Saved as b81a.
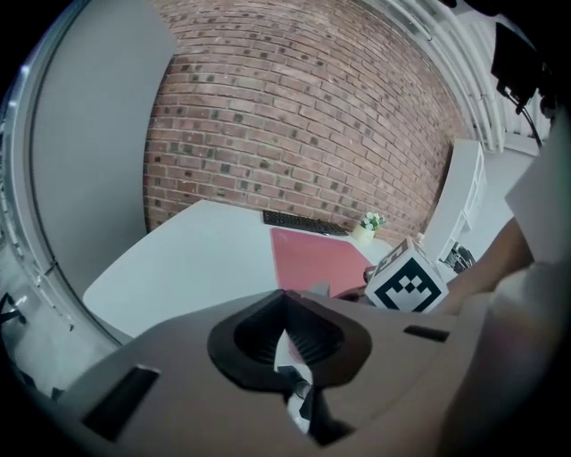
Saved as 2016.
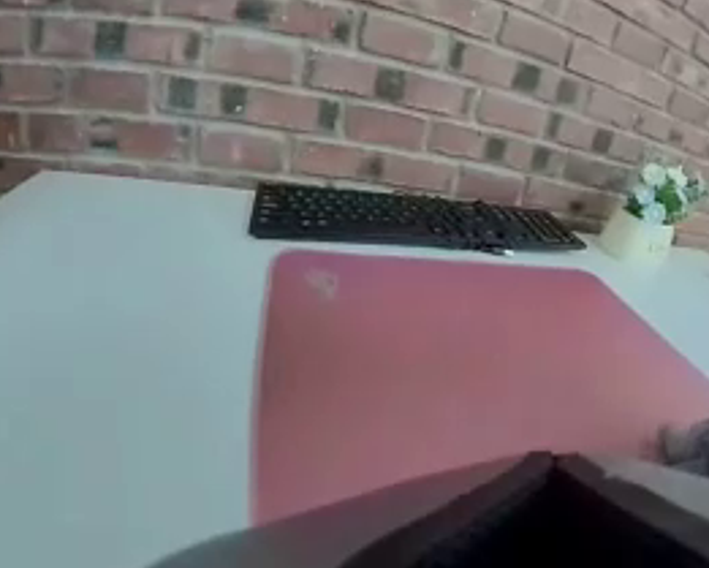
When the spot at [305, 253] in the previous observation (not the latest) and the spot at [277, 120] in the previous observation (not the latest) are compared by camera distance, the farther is the spot at [277, 120] in the previous observation (not the latest).
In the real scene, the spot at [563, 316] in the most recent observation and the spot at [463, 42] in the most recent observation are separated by 40 centimeters, point to point.
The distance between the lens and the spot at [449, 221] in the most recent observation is 52 centimeters.
